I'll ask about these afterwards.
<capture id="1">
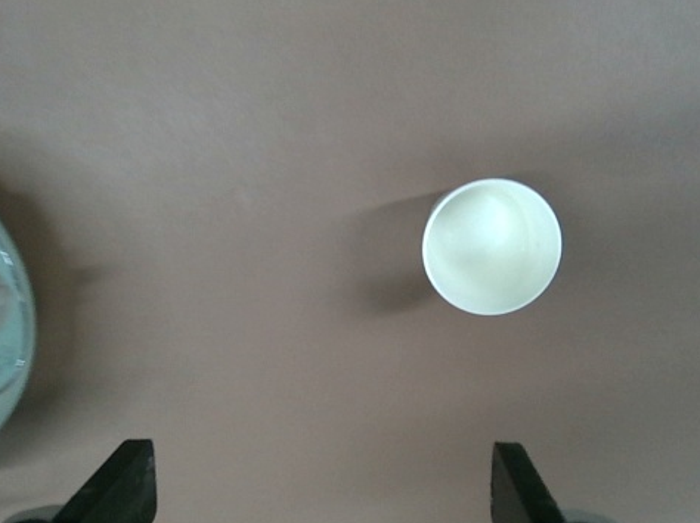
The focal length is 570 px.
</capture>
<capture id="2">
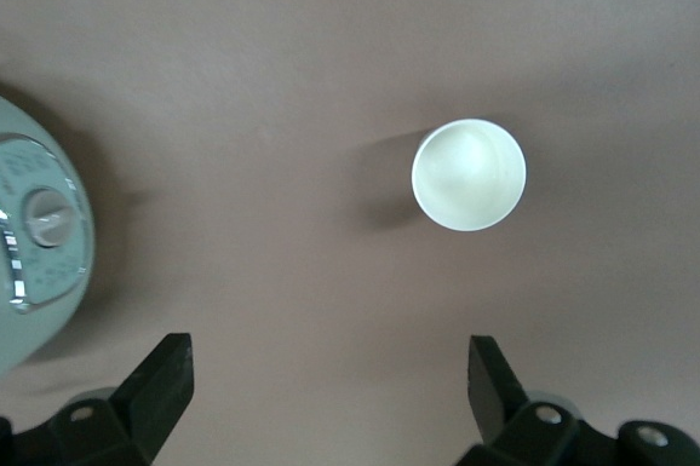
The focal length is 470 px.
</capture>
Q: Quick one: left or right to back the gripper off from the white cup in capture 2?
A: Left.
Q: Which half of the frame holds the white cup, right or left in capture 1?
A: Right.
